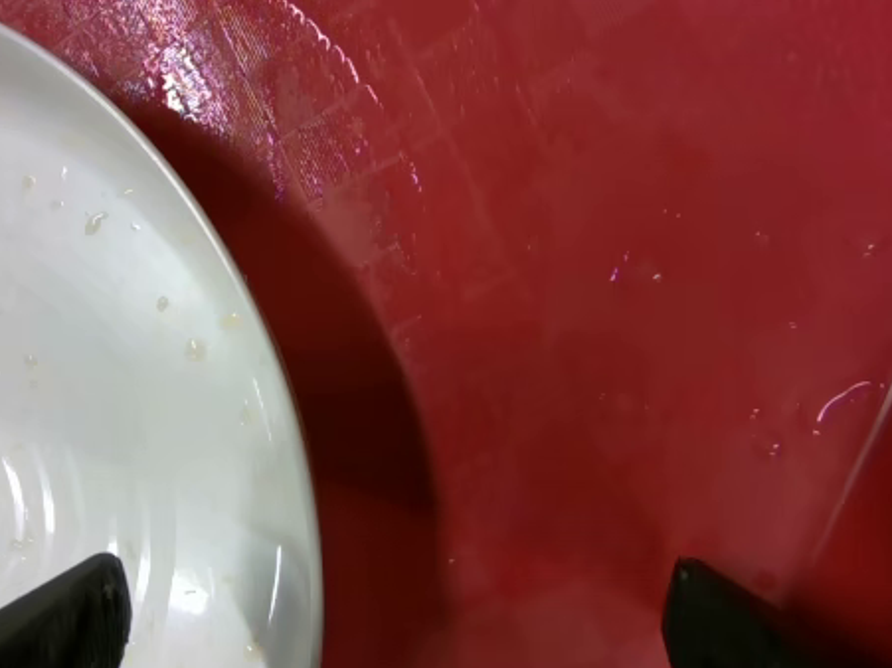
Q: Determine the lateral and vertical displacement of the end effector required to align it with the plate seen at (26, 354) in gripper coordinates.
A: 0.067 m left and 0.023 m up
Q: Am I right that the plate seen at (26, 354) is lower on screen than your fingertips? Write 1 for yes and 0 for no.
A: 0
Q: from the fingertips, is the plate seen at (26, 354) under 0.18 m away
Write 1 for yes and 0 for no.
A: 1
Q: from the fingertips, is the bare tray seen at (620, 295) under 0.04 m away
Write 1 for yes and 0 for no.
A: 0
